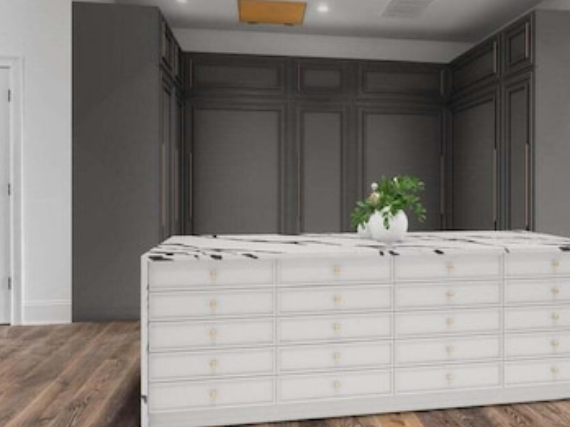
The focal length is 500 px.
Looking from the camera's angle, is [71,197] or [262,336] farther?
[71,197]

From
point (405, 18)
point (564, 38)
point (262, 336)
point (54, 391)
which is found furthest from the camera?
point (405, 18)

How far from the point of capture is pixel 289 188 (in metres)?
5.81

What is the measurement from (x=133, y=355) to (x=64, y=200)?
1.52 meters

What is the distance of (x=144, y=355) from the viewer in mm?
2313

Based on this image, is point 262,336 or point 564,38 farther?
point 564,38

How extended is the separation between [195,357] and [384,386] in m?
0.90

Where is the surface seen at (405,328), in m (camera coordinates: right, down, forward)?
(0.59, 0.55, 2.42)

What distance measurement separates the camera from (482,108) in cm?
502

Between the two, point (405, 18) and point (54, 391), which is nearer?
point (54, 391)

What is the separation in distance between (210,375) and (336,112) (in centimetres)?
403

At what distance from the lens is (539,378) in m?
2.49

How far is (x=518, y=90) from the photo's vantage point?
430 centimetres

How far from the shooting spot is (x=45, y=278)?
4.30 m

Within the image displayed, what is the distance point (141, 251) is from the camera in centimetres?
435

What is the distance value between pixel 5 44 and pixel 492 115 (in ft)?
14.2

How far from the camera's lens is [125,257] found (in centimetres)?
432

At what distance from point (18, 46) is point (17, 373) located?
2531 mm

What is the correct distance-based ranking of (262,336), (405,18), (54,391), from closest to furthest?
1. (262,336)
2. (54,391)
3. (405,18)

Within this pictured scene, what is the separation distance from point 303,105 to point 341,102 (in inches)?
17.5

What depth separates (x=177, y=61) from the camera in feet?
17.4

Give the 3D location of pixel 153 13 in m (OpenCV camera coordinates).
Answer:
(-1.08, -1.67, 4.22)

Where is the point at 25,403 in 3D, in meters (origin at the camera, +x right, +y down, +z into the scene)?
(-1.30, 0.95, 2.76)
